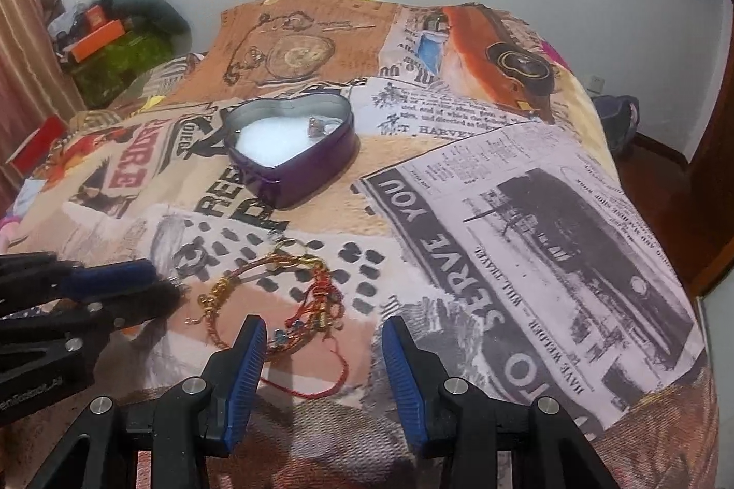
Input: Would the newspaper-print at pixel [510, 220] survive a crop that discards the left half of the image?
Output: Yes
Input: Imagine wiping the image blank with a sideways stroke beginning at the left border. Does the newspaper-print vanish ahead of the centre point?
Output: No
